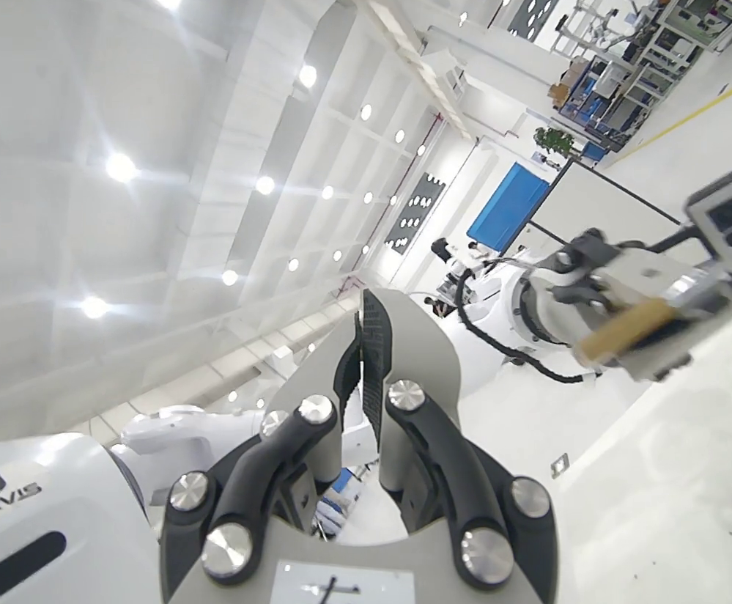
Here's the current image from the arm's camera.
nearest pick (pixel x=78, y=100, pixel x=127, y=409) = pixel x=78, y=100
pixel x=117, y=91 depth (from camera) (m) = 2.54
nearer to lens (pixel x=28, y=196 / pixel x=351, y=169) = pixel x=28, y=196
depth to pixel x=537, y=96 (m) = 5.29
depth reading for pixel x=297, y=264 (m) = 5.99
